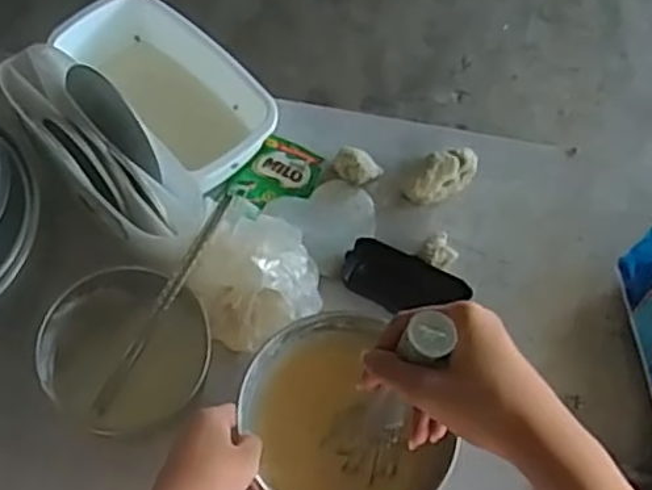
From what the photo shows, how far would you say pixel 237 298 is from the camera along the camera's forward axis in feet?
2.05

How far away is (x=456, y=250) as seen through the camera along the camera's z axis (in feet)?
2.36

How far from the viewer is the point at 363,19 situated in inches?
66.97

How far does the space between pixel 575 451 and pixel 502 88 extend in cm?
150.2

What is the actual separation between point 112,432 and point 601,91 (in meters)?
1.46

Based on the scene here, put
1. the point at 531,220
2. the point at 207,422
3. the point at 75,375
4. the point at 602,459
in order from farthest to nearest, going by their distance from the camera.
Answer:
1. the point at 531,220
2. the point at 75,375
3. the point at 207,422
4. the point at 602,459

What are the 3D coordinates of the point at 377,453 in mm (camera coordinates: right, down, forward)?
(37, 154, 561)

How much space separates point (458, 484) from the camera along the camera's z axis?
624 millimetres

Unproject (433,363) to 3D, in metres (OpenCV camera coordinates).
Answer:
(0.055, 0.061, 0.396)

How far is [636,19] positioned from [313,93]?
76.4cm

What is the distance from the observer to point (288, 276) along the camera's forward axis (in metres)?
0.60

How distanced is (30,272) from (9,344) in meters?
0.07

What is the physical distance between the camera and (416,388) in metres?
0.40

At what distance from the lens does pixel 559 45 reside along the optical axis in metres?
1.85

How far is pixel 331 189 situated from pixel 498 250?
16.5 cm

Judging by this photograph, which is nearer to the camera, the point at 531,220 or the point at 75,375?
the point at 75,375

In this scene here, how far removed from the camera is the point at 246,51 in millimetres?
1611

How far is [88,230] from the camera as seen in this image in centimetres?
66.4

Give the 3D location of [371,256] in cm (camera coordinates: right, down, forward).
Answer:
(3.9, 1.1, 67.7)

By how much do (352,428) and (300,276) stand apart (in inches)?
5.01

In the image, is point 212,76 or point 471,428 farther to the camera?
point 212,76

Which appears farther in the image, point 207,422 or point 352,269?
point 352,269

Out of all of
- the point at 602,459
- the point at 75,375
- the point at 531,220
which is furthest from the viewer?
the point at 531,220
